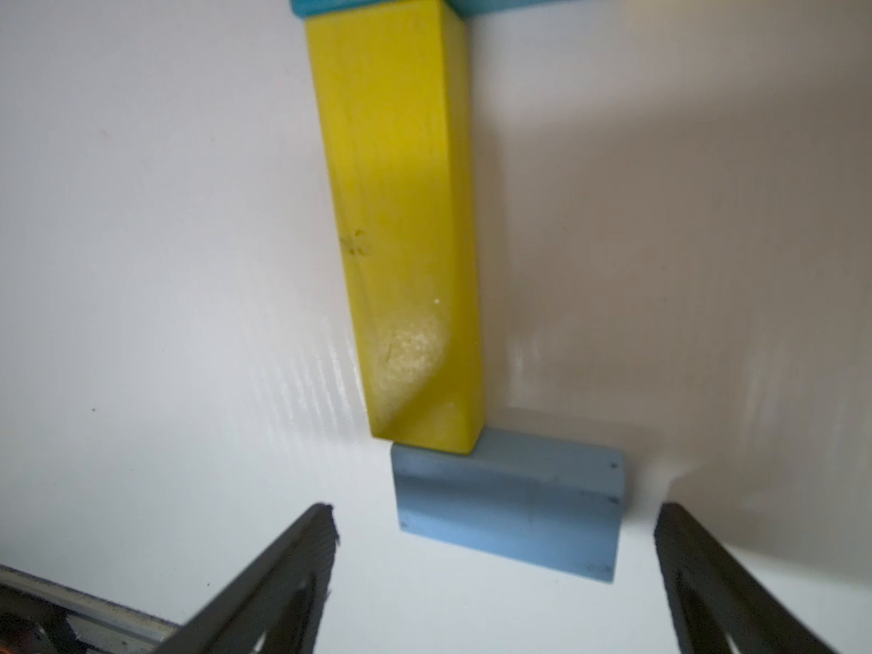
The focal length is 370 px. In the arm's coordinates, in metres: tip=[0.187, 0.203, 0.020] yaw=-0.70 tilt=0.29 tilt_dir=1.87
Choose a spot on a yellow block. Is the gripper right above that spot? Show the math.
Yellow block: at (389, 53)
Spot straight below the gripper: (492, 525)
Gap right in the picture ≈ -0.021 m
Gap up in the picture ≈ 0.101 m
Picture right, in the arm's axes = (cos(yaw), sin(yaw)) = (cos(-0.70), sin(-0.70)) = (0.765, -0.644)
Picture up, in the arm's axes = (-sin(yaw), cos(yaw)) = (0.644, 0.765)
Move = gap right * picture right + gap up * picture up = -0.021 * (0.765, -0.644) + 0.101 * (0.644, 0.765) = (0.049, 0.091) m
New position = tip + move = (0.187, 0.203) + (0.049, 0.091) = (0.236, 0.294) m
Distance to move = sqrt(0.049^2 + 0.091^2) = 0.103 m
Lined up (within 0.02 m)? 0.103 >= 0.02, so no
